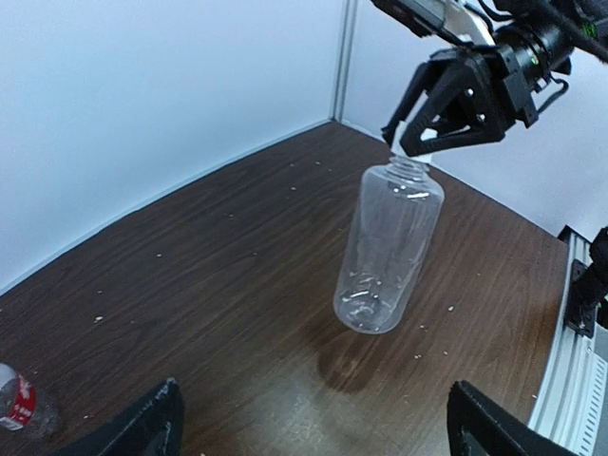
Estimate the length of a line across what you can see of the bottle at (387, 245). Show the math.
True size: about 6.5 cm
Edges: (350, 234), (423, 256)
Apparent size = sqrt((423 - 350)^2 + (256 - 234)^2) = 76 px
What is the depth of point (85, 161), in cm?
42.9
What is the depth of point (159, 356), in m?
0.346
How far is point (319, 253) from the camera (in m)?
0.494
